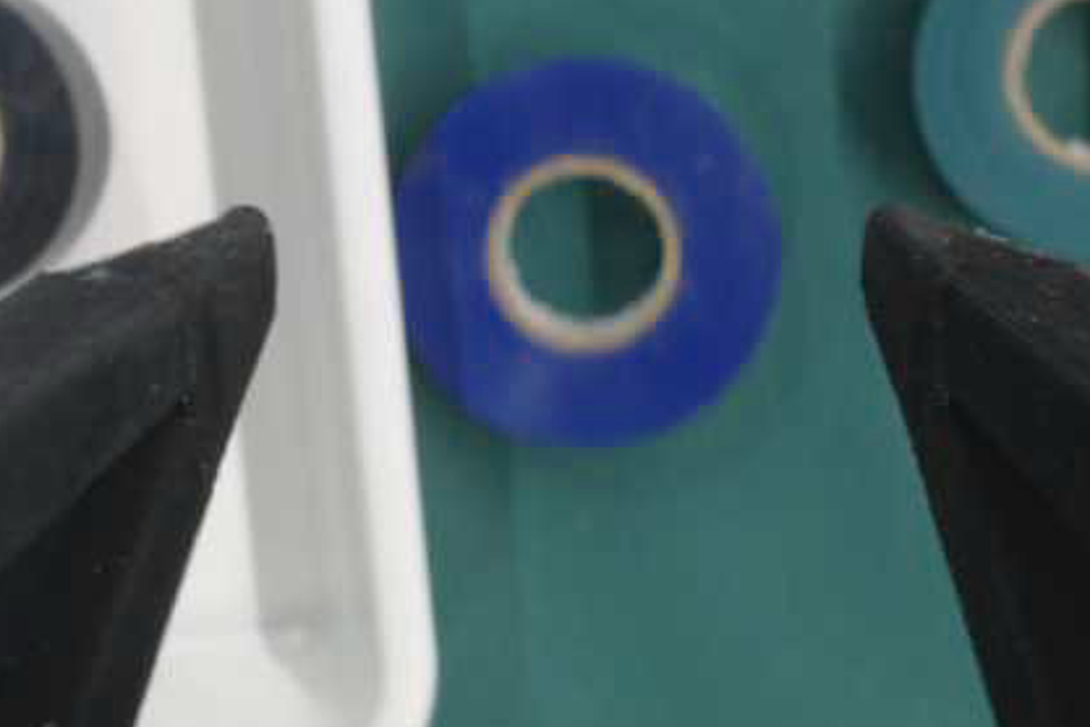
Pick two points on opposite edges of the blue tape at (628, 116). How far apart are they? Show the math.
Actual size ≈ 7.4 cm
Opposite edges: (575, 60), (604, 443)
Size in pixels = √((604 − 575)² + (443 − 60)²) = 384 px
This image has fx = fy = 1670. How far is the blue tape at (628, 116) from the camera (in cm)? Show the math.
Depth = focal length × actual size ÷ size in pixels = 1670 × 7.4 ÷ 384 = 32.2 cm
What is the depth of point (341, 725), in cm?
30.8
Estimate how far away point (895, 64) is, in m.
0.329
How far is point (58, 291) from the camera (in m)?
0.130
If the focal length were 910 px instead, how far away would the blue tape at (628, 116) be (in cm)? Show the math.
Depth = focal length × actual size ÷ size in pixels = 910 × 7.4 ÷ 384 = 17.5 cm
